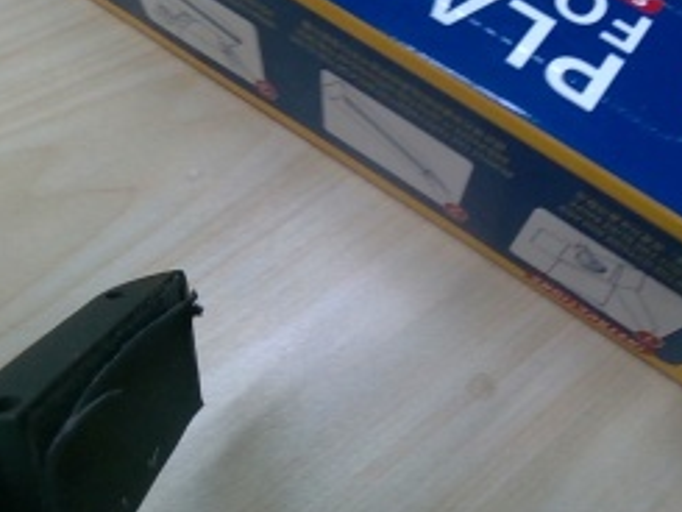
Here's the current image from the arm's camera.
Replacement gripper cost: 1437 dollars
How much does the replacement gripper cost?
The replacement gripper costs 1437 dollars.

Depth to the point at [619, 288], please. Use cm. Roughly is fine.
Approximately 12 cm.

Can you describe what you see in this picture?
A blue box with yellow edges, white lettering and small printed diagrams lies on a pale wood-grain surface, with a black gripper part at the lower left.

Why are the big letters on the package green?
The big letters are actually white, not green.

Determine whether the box at [597, 90] or the point at [15, 34] is closer to the camera.
The box at [597, 90].

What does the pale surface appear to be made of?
Wood or wood-look laminate

